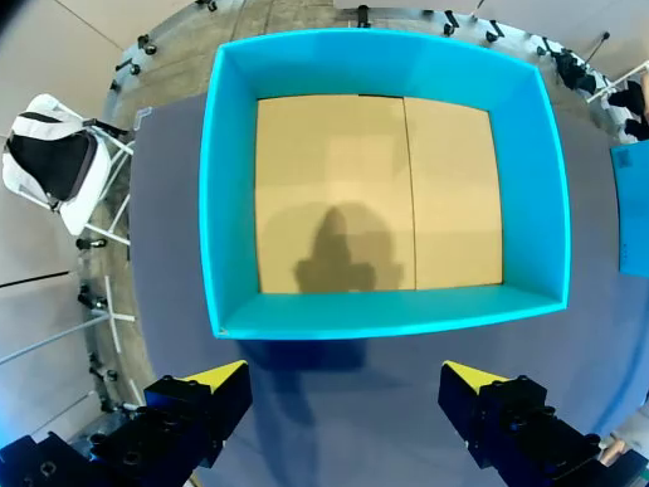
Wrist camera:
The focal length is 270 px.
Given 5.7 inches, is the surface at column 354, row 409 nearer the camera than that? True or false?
False

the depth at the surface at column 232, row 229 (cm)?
Approximately 26.4 centimeters

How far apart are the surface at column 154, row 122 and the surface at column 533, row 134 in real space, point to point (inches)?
Approximately 22.6 inches

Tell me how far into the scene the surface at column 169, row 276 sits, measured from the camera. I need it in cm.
Approximately 36.2 centimeters

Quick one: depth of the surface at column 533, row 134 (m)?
Approximately 0.233 meters

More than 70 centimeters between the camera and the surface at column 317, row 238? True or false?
False

